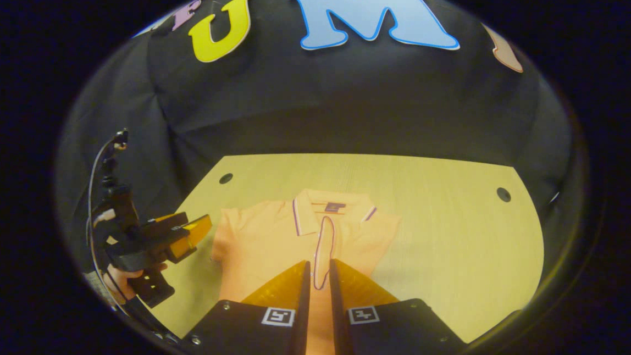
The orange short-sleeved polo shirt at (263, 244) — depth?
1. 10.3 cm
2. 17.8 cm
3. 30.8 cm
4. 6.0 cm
3
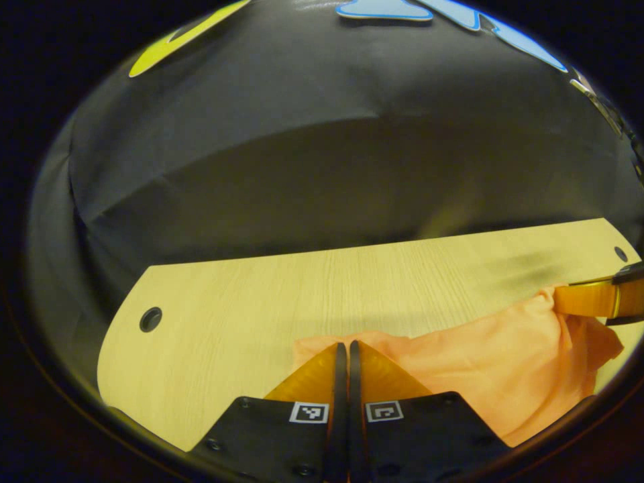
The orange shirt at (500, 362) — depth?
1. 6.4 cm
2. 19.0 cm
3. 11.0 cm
3
